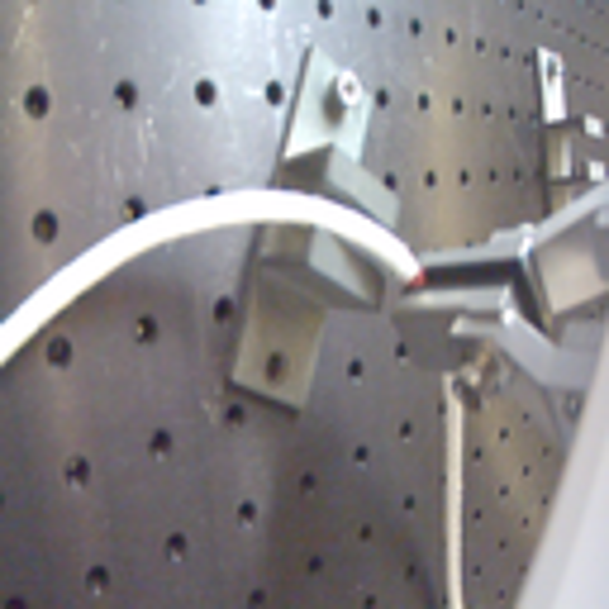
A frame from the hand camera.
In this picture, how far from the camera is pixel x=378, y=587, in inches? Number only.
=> 7.5
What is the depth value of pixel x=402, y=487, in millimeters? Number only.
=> 195
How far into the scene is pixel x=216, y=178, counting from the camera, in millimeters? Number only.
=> 143
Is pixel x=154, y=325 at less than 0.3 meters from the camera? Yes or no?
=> yes
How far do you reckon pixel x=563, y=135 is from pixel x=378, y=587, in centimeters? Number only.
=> 21.8
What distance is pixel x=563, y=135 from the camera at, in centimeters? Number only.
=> 26.6
